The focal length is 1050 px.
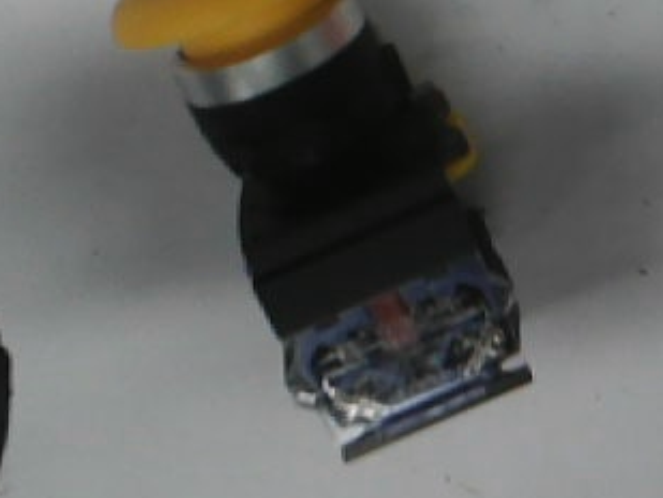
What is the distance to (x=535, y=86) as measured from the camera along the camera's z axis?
6.67 inches

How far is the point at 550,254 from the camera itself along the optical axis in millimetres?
182

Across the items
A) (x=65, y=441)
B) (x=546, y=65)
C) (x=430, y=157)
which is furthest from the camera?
(x=65, y=441)

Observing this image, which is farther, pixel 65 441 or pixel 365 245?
pixel 65 441

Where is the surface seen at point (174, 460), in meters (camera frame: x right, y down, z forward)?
(-0.027, 0.037, 0.195)

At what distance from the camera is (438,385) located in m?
0.158

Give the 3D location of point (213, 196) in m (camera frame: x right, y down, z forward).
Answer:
(-0.020, -0.009, 0.176)

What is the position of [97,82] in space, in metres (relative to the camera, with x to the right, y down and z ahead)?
(-0.037, -0.026, 0.168)

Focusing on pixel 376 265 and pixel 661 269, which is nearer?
pixel 376 265

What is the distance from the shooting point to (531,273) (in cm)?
18.3

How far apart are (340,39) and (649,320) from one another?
0.274 feet

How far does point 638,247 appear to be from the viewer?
0.181 m

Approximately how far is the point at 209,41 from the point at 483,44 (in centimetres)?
4.9

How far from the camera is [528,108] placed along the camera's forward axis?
0.171 meters

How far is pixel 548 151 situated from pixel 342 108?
4.8cm

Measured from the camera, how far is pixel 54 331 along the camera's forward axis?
0.185 meters

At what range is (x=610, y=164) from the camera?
0.575 ft

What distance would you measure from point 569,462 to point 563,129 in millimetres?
64

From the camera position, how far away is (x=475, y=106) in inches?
6.72

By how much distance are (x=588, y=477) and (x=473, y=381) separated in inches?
2.15

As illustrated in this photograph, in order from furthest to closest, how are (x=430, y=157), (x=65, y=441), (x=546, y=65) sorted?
1. (x=65, y=441)
2. (x=546, y=65)
3. (x=430, y=157)

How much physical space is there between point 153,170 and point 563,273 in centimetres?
7.2

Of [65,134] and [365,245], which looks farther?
[65,134]
